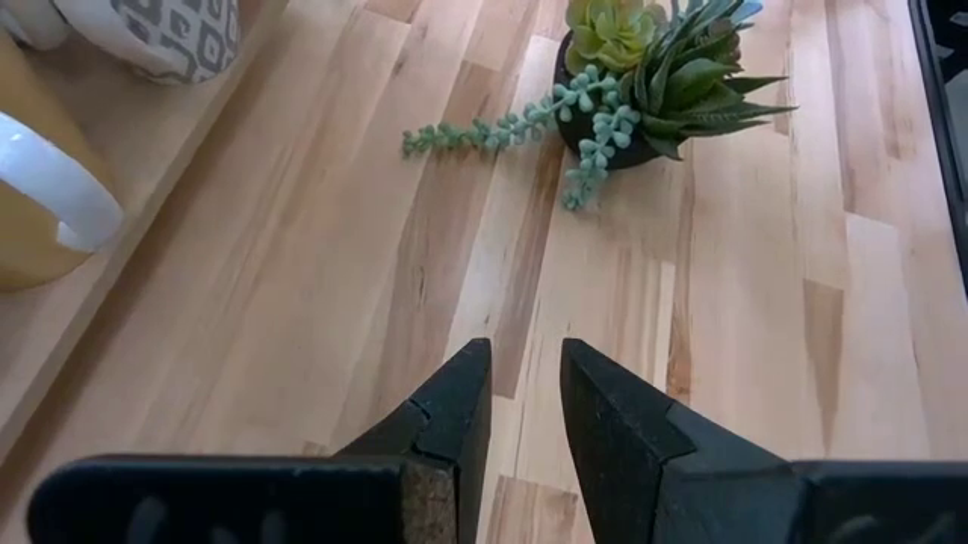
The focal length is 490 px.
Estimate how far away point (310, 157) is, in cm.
30.6
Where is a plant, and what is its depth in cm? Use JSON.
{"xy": [613, 27], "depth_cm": 28.9}
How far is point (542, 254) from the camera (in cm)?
30.9
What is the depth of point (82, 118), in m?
0.239
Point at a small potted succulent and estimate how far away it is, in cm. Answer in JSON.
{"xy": [651, 89], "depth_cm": 26.5}
